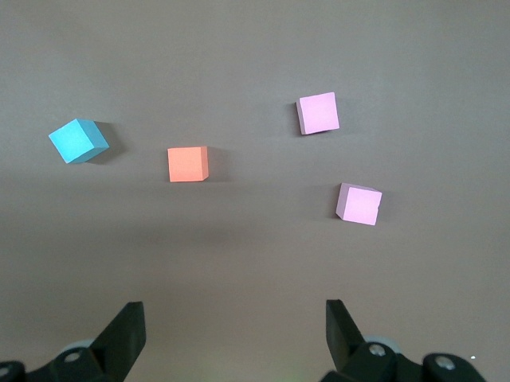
Prompt: If the image gets a direction arrow showing which way the pink block seen at <358, 200> must move to reach the gripper, does it point right or left? Return JSON.
Response: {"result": "left"}

Prompt: If you cut the photo vertically between the pink block seen at <358, 200> and the orange block seen at <188, 165>, would the orange block seen at <188, 165> be on the right-hand piece? Return JSON.
Response: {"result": "no"}

